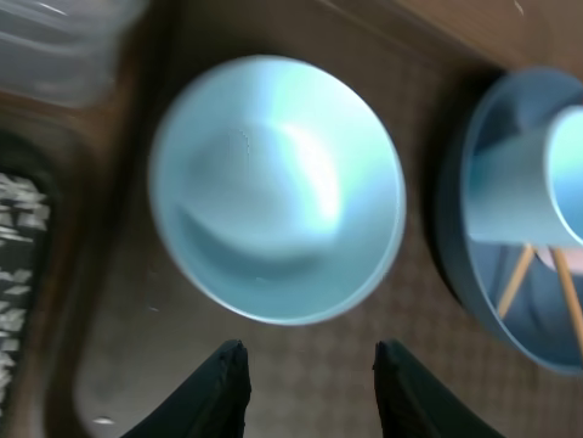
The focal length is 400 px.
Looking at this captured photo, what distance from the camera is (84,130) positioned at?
0.190 meters

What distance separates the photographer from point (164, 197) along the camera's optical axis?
0.546 ft

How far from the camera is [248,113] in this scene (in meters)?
0.212

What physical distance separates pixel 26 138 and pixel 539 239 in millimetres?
263

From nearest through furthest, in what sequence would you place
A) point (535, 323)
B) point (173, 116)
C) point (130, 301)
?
point (173, 116) < point (130, 301) < point (535, 323)

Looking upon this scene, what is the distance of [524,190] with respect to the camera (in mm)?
202

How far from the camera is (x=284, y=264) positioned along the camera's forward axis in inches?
8.58

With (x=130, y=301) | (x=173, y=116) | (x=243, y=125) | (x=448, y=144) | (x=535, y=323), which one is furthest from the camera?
(x=535, y=323)

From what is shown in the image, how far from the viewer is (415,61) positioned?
278 millimetres

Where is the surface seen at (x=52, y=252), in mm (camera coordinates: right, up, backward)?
(-106, -15, -179)

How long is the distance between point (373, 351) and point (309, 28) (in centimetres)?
20.3

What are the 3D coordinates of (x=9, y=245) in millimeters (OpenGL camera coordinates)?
(-121, -11, -172)

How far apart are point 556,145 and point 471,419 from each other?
0.725 ft

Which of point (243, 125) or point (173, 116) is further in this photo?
point (243, 125)

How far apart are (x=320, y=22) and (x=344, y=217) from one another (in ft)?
0.415

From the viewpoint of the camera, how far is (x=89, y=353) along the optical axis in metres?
0.181

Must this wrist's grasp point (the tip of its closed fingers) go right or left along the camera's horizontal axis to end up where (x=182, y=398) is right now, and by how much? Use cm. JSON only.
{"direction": "left", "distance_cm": 2.1}

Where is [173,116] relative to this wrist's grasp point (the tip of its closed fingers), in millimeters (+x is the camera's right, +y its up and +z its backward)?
(-52, 76, -69)

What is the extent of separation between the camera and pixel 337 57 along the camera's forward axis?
0.251 m

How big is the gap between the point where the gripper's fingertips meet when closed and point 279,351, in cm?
12.7

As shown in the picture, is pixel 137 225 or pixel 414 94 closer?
pixel 137 225

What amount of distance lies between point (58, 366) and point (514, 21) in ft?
1.338

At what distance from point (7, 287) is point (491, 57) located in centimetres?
35.5

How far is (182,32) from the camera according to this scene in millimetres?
213

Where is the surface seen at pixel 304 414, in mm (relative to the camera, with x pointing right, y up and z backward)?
(7, -108, -218)

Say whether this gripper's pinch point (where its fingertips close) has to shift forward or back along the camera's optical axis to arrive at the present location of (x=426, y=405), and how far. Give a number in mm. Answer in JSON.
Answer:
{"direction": "back", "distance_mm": 32}

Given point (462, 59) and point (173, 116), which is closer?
point (173, 116)
